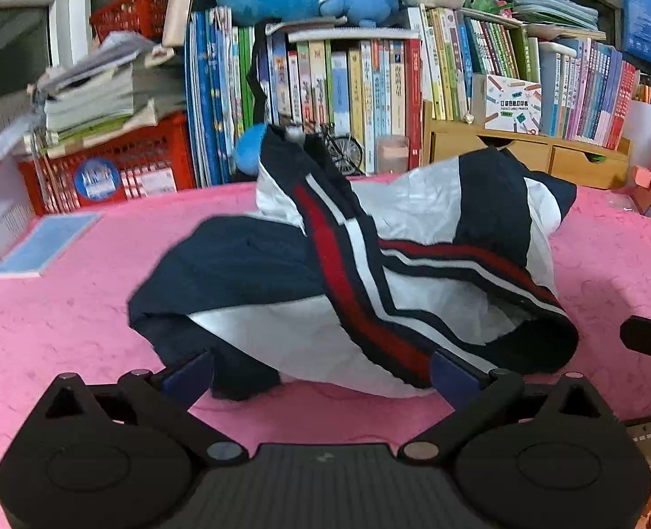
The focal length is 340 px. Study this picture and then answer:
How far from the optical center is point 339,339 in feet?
0.599

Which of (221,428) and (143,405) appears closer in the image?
(143,405)

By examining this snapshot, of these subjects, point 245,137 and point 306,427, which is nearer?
point 306,427

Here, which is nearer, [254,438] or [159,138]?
[254,438]

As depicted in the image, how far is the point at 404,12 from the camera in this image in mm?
437

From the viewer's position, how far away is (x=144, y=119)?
0.357 meters

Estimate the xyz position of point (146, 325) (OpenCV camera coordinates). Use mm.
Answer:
(-112, 37, 188)

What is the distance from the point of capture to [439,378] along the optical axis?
12.6 centimetres

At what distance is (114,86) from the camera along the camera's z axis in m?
0.353

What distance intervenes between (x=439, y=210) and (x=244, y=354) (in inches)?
8.85

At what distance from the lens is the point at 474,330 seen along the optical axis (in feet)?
0.694

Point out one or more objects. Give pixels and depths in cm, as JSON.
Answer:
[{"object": "red crate", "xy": [114, 160], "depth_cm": 45.2}, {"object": "crumpled jacket", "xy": [361, 268], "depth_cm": 21.2}, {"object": "pink cloth", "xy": [78, 304], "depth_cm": 28.0}]

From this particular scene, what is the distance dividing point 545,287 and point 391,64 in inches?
16.08

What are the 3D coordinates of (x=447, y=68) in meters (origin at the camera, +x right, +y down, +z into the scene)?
(0.209, -0.338, 0.484)

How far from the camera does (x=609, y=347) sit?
0.206 metres

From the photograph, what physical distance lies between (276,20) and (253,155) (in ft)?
0.727

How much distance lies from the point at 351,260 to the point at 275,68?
39.1cm

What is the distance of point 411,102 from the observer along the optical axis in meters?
0.473
